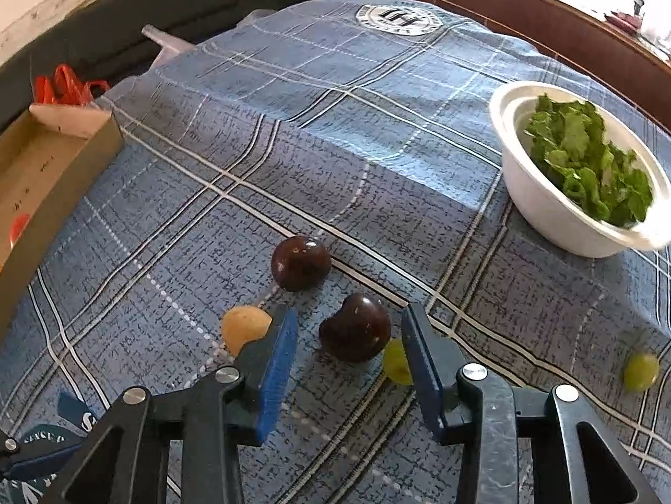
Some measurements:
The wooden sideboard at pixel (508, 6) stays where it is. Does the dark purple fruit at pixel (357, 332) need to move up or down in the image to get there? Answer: up
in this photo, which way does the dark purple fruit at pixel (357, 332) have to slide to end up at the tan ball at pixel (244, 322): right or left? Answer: left
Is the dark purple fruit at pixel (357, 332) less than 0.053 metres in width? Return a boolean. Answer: true
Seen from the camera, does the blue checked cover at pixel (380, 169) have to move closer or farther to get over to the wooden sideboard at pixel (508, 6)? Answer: farther
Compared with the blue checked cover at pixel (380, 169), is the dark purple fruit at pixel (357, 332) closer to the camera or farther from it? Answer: closer
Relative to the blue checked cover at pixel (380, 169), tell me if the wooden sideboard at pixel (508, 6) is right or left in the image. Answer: right
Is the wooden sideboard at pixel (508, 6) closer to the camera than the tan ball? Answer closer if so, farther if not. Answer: farther
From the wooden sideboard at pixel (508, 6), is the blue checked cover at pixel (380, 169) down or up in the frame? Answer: down
